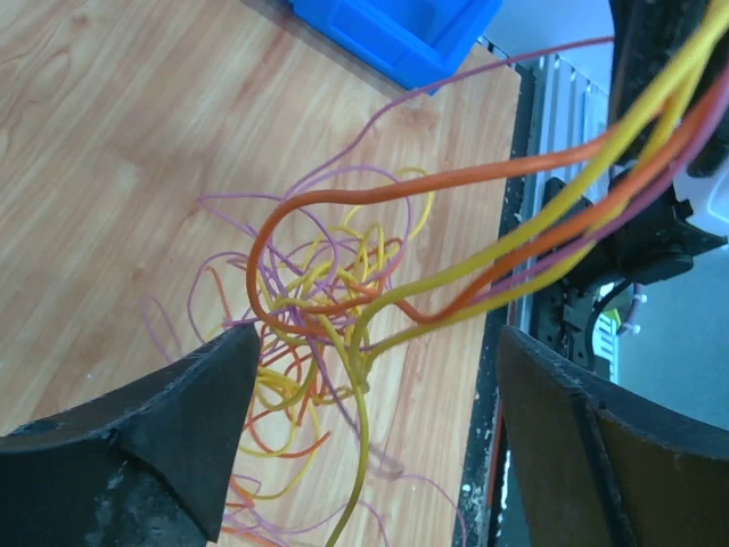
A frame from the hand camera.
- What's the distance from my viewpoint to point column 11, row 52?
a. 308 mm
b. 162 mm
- a
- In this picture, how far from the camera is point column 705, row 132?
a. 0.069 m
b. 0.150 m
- a
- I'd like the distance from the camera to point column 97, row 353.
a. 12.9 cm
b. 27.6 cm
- b
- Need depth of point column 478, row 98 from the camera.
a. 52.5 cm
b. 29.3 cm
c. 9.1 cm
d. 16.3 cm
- a
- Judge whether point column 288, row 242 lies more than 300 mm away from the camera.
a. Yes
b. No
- a
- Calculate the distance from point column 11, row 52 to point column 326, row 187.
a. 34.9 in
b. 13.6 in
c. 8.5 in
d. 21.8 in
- c
